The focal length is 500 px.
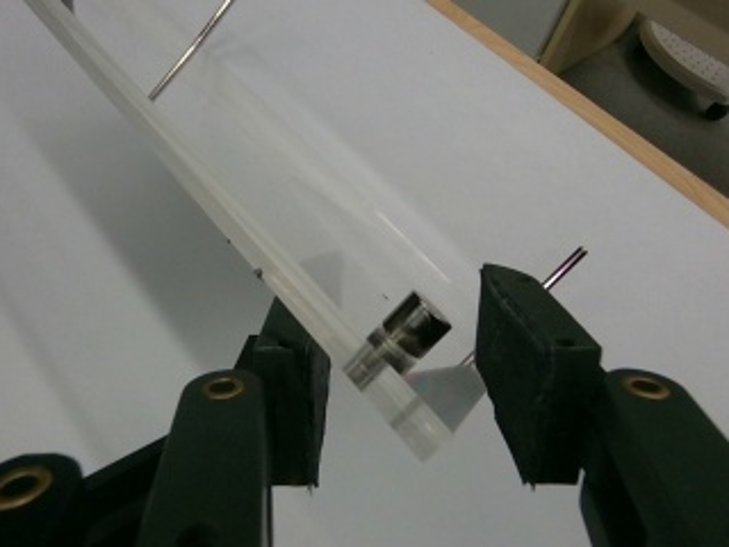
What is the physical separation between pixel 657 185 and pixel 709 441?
1.281 feet

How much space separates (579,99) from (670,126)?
1299 millimetres

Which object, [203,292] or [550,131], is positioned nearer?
[203,292]

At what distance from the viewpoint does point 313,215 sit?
12.25 inches

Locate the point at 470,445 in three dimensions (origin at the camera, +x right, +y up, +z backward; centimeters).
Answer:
(5.3, -8.6, -24.7)

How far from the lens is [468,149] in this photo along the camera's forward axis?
0.373 m

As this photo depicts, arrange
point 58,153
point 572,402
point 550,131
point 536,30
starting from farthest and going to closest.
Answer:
point 536,30 → point 550,131 → point 58,153 → point 572,402

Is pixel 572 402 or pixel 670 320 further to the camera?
pixel 670 320

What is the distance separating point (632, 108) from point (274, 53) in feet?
4.830

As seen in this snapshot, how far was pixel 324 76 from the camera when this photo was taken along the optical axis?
1.282 ft

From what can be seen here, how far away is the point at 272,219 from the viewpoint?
303mm

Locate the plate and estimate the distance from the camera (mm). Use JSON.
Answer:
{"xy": [258, 172], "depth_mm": 323}

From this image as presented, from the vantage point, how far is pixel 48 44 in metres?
0.353

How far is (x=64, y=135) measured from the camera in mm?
310

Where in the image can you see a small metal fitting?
(406, 329)

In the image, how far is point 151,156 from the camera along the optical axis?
1.026 feet

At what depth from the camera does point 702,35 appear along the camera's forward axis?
3.766ft

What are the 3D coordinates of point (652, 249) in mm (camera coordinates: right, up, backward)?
(204, 17, -348)

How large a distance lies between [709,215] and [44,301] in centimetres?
48.4
